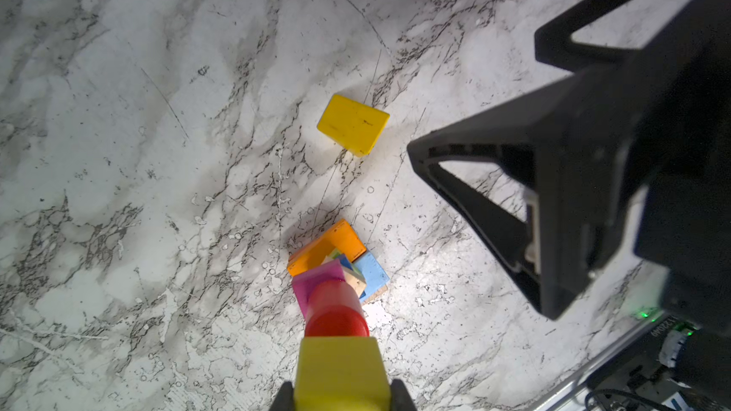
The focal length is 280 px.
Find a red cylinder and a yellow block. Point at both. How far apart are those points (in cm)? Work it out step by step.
Red cylinder: at (333, 311), depth ≈ 12.4 cm
Yellow block: at (342, 394), depth ≈ 8.4 cm
Difference in the image plane ≈ 1.3 cm
Depth difference = 12.4 - 8.4 = 4.0 cm
Total distance = sqrt(difference in the image plane^2 + depth difference^2) = sqrt(1.3^2 + 4.0^2) = 4.2 cm
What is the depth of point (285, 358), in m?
0.266
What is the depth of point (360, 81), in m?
0.224
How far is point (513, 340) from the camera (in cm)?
28.1
